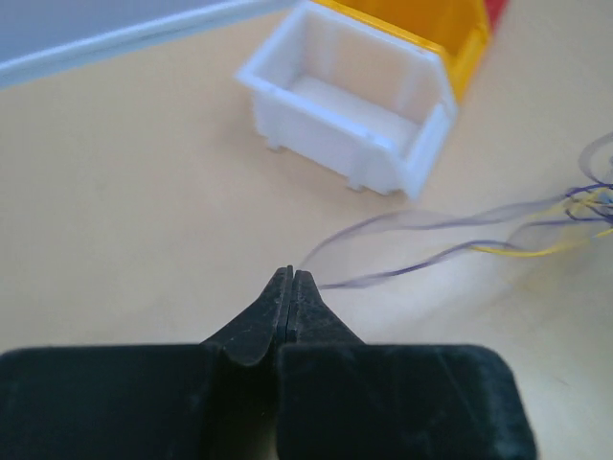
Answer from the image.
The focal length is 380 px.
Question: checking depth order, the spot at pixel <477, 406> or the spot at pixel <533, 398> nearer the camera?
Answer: The spot at pixel <477, 406>.

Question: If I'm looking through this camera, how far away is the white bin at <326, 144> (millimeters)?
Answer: Its depth is about 332 millimeters.

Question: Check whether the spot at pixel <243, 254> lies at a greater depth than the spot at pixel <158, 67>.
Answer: no

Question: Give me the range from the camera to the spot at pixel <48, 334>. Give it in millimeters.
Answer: Roughly 294 millimeters from the viewpoint.

